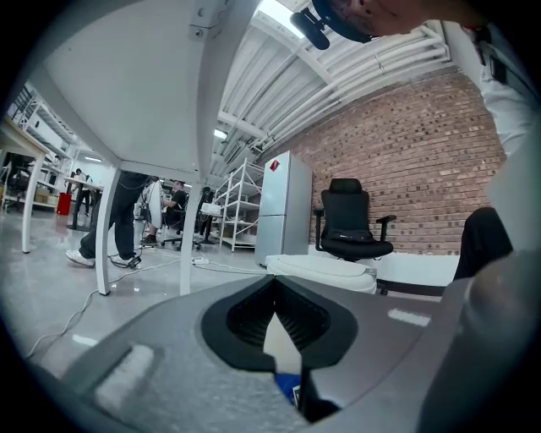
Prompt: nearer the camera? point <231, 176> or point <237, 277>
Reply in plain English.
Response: Point <237, 277> is nearer.

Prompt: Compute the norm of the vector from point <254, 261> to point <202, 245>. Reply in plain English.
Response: I'd say 1.42 meters.

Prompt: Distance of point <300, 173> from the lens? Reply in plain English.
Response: Roughly 1.64 meters from the viewpoint.

